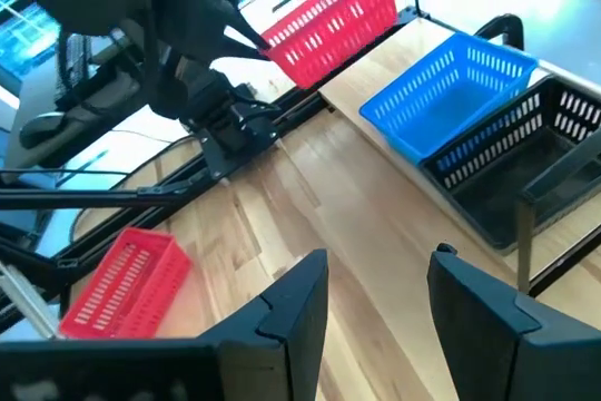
Query: Estimate the left/right move needed to align the gripper with the blue basket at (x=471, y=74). Report lengths in centimetres.
Result: 13.6 centimeters right
Query: can u tell if the black basket there is left or right of gripper
Result: Right
Query: How far forward until the jaws are level with the black basket there in centimetres?
Result: 25.2 centimeters
Query: If the end effector travels 20 centimeters straight along where it's pointed, does it stop short of the blue basket? True or false?
Result: True
